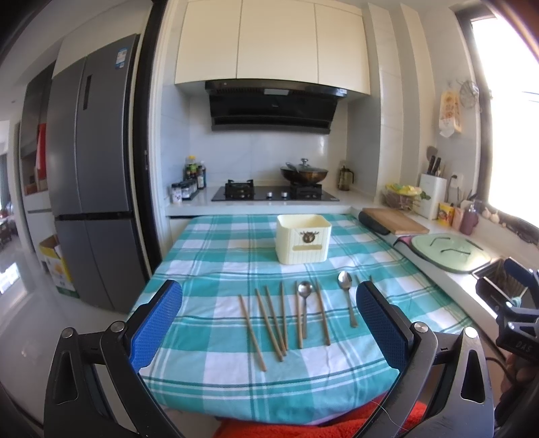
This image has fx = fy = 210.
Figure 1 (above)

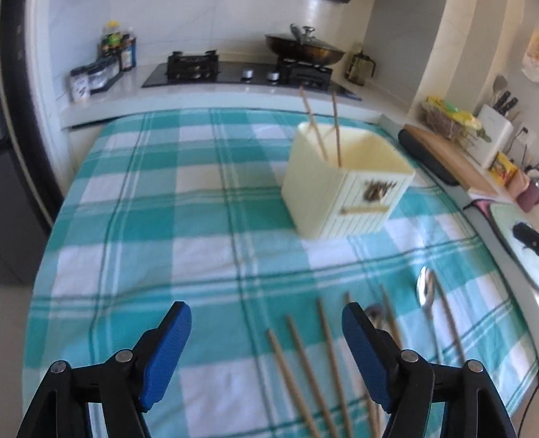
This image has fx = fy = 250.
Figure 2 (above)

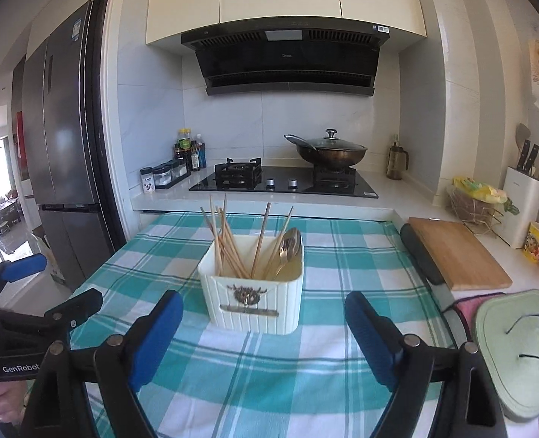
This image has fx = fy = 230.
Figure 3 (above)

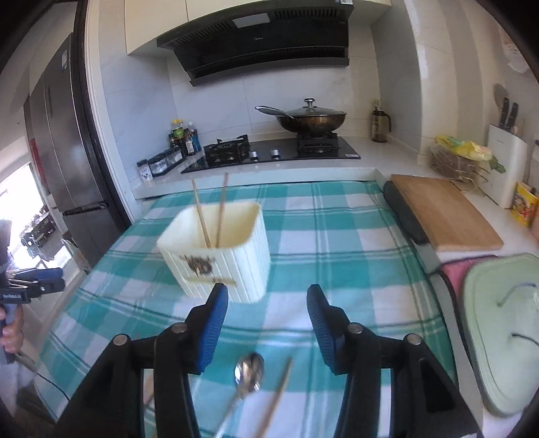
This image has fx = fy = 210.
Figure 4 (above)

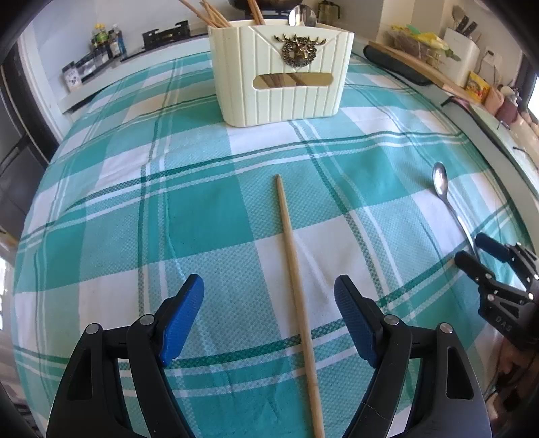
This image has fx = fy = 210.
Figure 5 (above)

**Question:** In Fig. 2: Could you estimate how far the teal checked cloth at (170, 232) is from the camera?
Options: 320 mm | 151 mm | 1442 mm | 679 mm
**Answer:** 320 mm

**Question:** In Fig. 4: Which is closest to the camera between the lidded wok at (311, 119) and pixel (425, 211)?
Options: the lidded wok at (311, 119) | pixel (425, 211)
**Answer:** pixel (425, 211)

